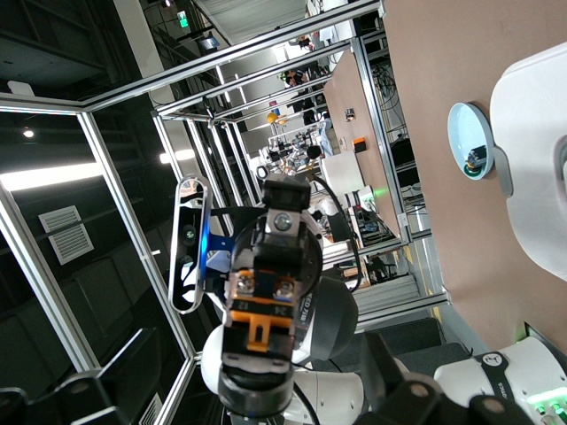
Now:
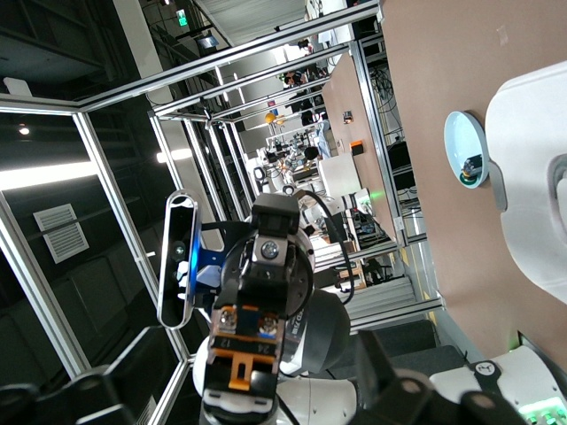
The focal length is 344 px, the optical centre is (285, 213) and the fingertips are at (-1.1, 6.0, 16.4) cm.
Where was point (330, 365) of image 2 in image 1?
[338, 352]
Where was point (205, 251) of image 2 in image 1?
[214, 237]
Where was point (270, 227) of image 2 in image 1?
[282, 202]
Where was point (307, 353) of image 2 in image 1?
[316, 340]
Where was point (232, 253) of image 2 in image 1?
[241, 236]
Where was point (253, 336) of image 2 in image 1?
[270, 298]
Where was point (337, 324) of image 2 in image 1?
[345, 311]
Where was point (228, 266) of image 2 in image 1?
[238, 248]
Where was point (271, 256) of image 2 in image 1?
[284, 228]
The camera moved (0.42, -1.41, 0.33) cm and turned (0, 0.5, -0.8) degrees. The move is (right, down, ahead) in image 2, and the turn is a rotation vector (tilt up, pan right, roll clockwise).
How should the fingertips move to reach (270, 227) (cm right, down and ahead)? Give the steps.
Match in image 1: (282, 202)
Lens distortion: small
With the camera's turn undone = (282, 202) rotated by (0, -0.5, 0.8) degrees = (279, 202)
Disparity in y = 202 - 227 = -25 px
Pixels from centre = 202 - 213 = -11 px
Depth = (focal length * move down - pixels from centre * move ahead) / disparity = (344 * (-1.41) - (-11) * 0.33) / (-25) = (-485.04 - (-3.63)) / (-25) = -481.41 / (-25) = 19.3 cm
Right of the camera = (x - centre x) * depth / focal length = (270 - 285) * 19.3 / 344 = -0.8 cm
Down from the camera = (y - centre y) * depth / focal length = (227 - 213) * 19.3 / 344 = 0.8 cm
From the fingertips = (right, down, depth) - fingertips = (-0.8, 0.8, 19.3) - (-1.1, 6.0, 16.4) = (0.3, -5.2, 2.9) cm
Would closing now pinch that exact spot? no
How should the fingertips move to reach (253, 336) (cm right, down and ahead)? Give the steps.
Match in image 1: (270, 298)
Lens distortion: small
With the camera's turn undone = (270, 298) rotated by (0, -0.5, 0.8) degrees = (266, 298)
Disparity in y = 298 - 336 = -38 px
Pixels from centre = 298 - 213 = 85 px
Depth = (focal length * move down - pixels from centre * move ahead) / disparity = (344 * (-1.41) - 85 * 0.33) / (-38) = (-485.04 - 28.05) / (-38) = -513.09 / (-38) = 13.5 cm
Right of the camera = (x - centre x) * depth / focal length = (253 - 285) * 13.5 / 344 = -1.3 cm
Down from the camera = (y - centre y) * depth / focal length = (336 - 213) * 13.5 / 344 = 4.8 cm
From the fingertips = (right, down, depth) - fingertips = (-1.3, 4.8, 13.5) - (-1.1, 6.0, 16.4) = (-0.2, -1.2, -2.9) cm
Would closing now pinch that exact spot? maybe
